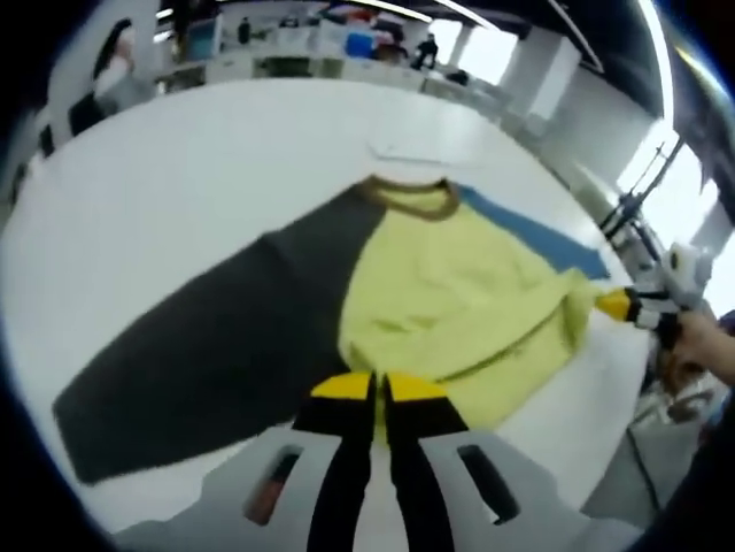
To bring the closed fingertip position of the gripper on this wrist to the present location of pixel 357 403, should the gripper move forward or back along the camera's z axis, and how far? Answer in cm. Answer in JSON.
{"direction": "back", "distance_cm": 4.5}

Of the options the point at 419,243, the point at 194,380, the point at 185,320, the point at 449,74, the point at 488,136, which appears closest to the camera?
the point at 194,380

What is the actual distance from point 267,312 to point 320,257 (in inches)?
2.67

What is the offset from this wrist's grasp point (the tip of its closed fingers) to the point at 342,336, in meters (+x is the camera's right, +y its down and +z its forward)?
(-0.022, -0.003, 0.044)

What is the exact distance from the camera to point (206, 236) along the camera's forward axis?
189mm

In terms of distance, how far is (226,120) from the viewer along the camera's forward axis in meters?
0.335

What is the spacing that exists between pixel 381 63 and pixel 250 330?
233.8 centimetres

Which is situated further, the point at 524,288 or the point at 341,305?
the point at 524,288

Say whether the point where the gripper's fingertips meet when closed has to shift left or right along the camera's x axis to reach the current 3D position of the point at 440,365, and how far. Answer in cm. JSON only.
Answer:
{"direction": "right", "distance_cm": 4.5}

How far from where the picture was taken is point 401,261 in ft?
0.740

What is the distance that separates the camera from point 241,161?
0.871 ft

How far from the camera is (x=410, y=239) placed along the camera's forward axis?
24.7 cm

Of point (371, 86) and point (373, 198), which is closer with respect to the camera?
point (373, 198)

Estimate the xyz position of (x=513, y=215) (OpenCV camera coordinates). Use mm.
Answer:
(228, -90, 355)

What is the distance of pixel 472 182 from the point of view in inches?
15.22

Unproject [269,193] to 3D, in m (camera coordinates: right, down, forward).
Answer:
(-0.118, -0.083, 0.242)

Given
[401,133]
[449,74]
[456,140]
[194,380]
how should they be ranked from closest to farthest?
[194,380] → [401,133] → [456,140] → [449,74]

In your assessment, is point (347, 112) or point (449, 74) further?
point (449, 74)

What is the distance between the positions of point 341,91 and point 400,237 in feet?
1.925

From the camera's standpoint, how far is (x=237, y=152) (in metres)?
0.277

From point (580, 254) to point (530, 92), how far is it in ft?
13.896

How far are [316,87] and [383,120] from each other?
283 millimetres

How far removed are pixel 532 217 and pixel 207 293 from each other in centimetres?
49.3

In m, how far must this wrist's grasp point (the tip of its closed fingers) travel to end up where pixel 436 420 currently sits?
0.059

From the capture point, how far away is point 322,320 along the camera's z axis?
17.3 centimetres

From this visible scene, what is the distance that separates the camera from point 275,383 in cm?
13.7

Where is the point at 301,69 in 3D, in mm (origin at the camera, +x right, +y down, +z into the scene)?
(-876, -2320, 2027)
